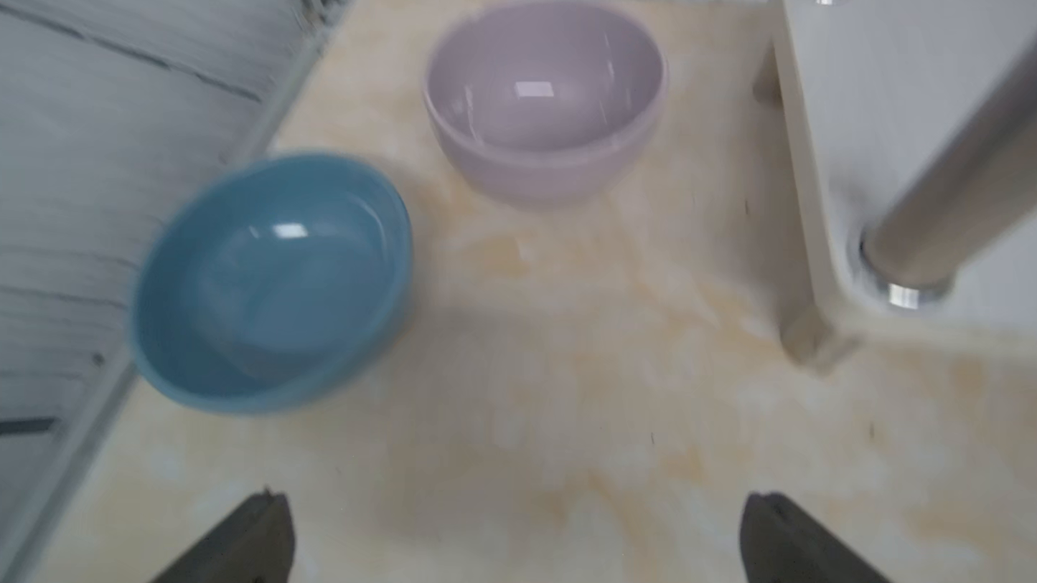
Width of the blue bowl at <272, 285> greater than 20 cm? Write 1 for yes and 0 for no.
0
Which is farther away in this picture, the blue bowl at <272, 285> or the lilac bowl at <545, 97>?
lilac bowl
